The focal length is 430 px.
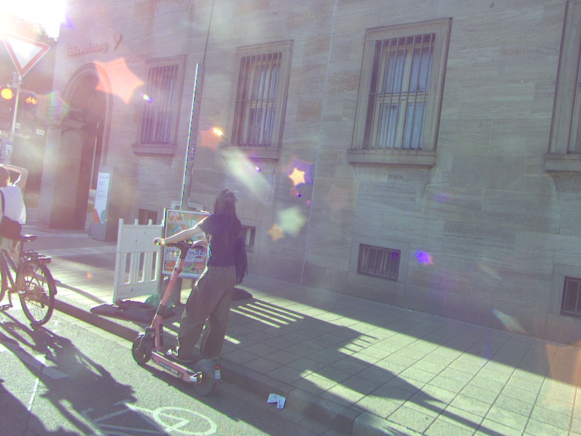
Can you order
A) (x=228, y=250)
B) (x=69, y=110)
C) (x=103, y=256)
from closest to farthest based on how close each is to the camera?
(x=228, y=250) → (x=103, y=256) → (x=69, y=110)

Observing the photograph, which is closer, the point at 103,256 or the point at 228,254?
the point at 228,254

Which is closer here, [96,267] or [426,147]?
[426,147]

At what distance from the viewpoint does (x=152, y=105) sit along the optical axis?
11.9m

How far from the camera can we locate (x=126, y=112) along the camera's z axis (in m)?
12.5

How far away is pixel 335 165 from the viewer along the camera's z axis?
26.6 feet

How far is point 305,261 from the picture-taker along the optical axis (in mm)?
8395

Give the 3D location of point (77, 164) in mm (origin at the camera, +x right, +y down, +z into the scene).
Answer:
(-6941, -1692, 15054)

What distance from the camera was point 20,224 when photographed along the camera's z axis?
17.2 ft

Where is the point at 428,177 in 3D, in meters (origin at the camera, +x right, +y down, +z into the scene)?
(2.32, -0.66, 6.94)

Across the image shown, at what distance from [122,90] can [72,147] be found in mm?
3465

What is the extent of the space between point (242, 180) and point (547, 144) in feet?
19.9

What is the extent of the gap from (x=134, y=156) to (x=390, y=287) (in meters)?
8.12

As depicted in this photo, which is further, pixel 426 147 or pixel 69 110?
pixel 69 110

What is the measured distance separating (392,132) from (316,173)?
1.65 m

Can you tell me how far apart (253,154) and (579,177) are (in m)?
6.12

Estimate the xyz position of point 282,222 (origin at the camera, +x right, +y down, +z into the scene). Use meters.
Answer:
(-0.15, 0.09, 8.82)

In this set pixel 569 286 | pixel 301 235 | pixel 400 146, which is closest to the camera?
pixel 569 286

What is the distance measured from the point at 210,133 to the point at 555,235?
298 inches

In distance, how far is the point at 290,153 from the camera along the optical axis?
8.82 m

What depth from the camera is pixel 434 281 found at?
6763mm

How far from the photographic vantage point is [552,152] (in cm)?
582

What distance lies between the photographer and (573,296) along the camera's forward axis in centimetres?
567
